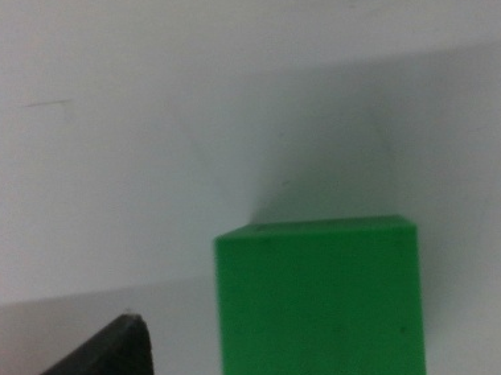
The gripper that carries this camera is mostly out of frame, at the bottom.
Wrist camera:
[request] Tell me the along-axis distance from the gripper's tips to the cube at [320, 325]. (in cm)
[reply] Looks like 2.4 cm.
